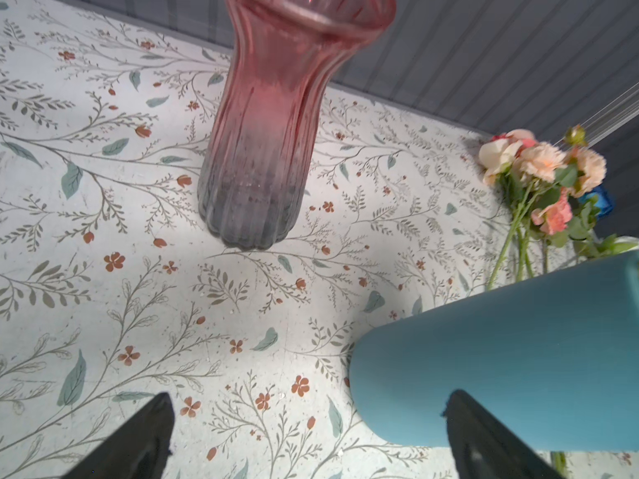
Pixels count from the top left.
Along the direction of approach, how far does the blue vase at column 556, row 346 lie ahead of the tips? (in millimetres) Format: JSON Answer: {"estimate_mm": 26}
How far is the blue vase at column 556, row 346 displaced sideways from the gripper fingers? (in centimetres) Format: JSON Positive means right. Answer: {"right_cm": 10.6}
